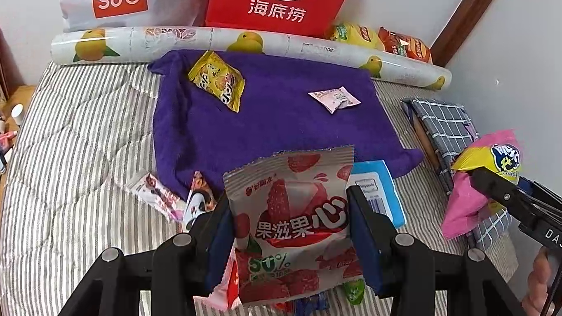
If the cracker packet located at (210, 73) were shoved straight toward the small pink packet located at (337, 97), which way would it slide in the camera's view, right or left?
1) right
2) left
1) right
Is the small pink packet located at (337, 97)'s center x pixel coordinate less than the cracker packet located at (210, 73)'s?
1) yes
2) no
2) no
